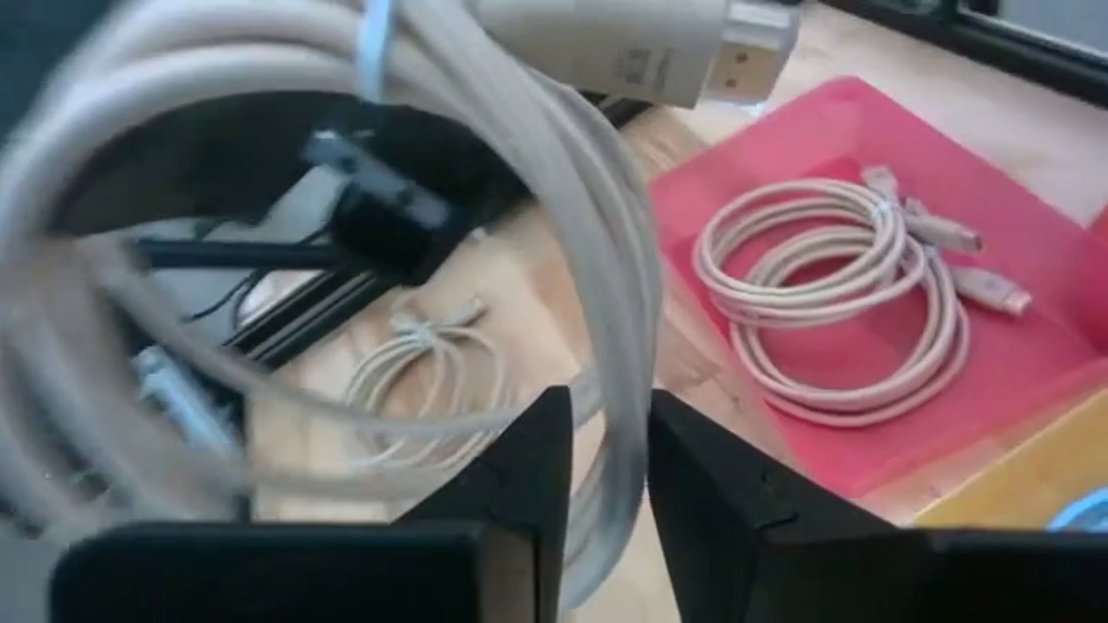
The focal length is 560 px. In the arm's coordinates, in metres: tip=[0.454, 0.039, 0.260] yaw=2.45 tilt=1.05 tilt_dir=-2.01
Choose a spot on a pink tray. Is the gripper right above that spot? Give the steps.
Pink tray: pixel (843, 128)
Where the gripper would land: (609, 410)
Offset right in the image ~ 0.126 m
Offset up in the image ~ 0.316 m
Image right, in the arm's axes = (cos(yaw), sin(yaw)) = (cos(2.45), sin(2.45)) = (-0.770, 0.638)
Image up, in the arm's axes = (-sin(yaw), cos(yaw)) = (-0.638, -0.770)
Move = offset right * image right + offset up * image up = 0.126 * (-0.770, 0.638) + 0.316 * (-0.638, -0.770) = (-0.299, -0.163) m
Target = tip + move = (0.454, 0.039) + (-0.299, -0.163) = (0.155, -0.124) m
Distance to move = sqrt((-0.299)**2 + (-0.163)**2) = 0.341 m
Lined up (within 0.02 m)? 0.341 >= 0.02, so no
